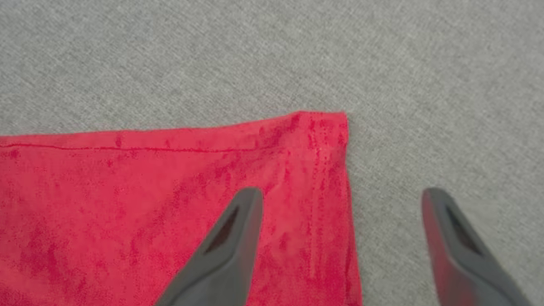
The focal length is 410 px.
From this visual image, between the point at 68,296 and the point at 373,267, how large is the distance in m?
0.14

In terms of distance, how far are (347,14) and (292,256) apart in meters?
0.13

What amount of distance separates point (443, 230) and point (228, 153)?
0.13m

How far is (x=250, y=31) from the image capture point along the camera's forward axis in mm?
220

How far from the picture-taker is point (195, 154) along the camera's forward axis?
206 mm

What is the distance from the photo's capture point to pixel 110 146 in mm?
209

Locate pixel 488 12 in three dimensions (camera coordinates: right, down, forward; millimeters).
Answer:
(125, -83, 224)

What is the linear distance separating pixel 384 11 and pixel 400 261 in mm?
137

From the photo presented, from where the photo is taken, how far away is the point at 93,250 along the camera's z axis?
20.0 cm

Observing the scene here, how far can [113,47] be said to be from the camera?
0.22 m

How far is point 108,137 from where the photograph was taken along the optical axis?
210 mm

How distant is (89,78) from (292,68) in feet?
0.33

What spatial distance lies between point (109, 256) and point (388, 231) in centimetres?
13.4

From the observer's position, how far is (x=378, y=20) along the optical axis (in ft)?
0.73

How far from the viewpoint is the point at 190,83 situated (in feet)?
0.70

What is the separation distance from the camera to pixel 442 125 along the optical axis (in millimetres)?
208

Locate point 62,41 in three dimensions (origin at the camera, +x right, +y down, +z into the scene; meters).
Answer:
(-0.103, -0.055, 0.221)

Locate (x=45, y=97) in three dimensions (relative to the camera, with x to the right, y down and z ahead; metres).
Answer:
(-0.109, -0.027, 0.216)
